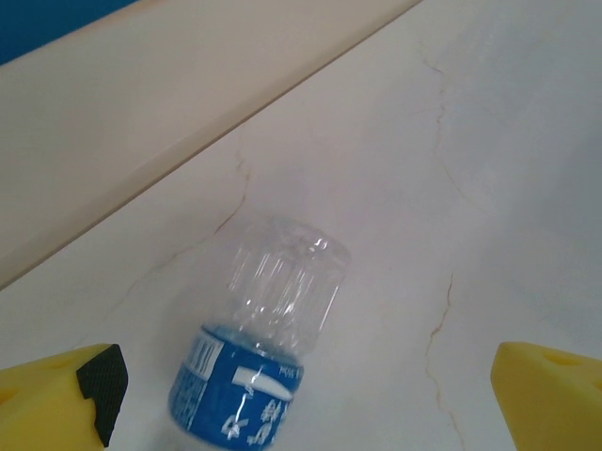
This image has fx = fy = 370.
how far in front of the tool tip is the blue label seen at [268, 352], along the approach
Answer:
7 cm.
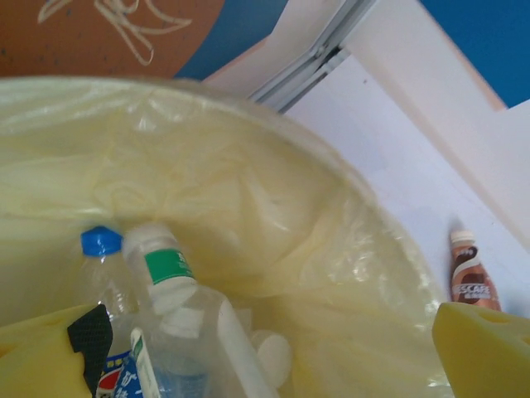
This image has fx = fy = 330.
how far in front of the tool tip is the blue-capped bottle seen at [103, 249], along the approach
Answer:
13 cm.
